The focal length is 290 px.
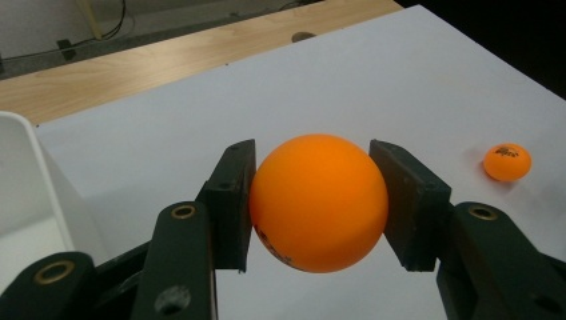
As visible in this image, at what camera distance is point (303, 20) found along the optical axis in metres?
0.475

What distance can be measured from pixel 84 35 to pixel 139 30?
0.251 m

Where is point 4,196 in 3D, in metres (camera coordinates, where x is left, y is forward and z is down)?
(0.189, 0.195, 0.025)

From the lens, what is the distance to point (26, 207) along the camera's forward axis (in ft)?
0.683

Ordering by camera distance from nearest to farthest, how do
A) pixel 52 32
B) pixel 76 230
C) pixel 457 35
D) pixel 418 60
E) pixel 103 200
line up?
pixel 76 230 → pixel 103 200 → pixel 418 60 → pixel 457 35 → pixel 52 32

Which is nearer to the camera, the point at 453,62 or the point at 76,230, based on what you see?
the point at 76,230

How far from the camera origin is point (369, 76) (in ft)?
1.255

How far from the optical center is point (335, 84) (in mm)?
363

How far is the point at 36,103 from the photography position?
310 mm

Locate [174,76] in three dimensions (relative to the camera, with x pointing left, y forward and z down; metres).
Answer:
(0.136, 0.362, -0.105)

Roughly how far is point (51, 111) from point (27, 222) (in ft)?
0.475

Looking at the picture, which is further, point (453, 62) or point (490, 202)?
point (453, 62)

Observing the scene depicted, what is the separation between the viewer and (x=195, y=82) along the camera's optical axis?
0.331 meters

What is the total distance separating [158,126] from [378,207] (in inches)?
10.26

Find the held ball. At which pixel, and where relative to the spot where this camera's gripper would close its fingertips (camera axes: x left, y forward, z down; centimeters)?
(319,202), offset (0.0, -3.2, 1.0)

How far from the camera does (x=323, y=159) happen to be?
8.6 cm

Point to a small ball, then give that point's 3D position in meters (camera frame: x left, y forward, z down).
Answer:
(507, 162), at (-0.226, 0.289, 0.002)

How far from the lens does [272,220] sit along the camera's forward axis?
8.3 cm
